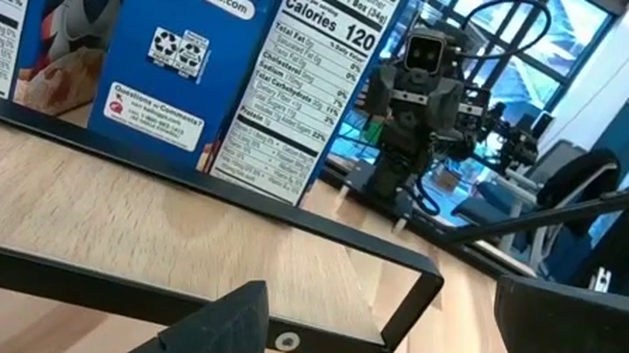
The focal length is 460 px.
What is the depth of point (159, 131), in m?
0.173
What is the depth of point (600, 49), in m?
3.329
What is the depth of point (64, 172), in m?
0.154
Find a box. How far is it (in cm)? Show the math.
Pixel: (192, 24)
Endpoints: (117, 24), (247, 69)
Size in pixels = sqrt((247 - 117)**2 + (69 - 24)**2) = 138 px
True size ~ 4.6 cm
Distance from the camera = focal length * true size / size in pixels = 460 * 4.6 / 138 = 15.3 cm
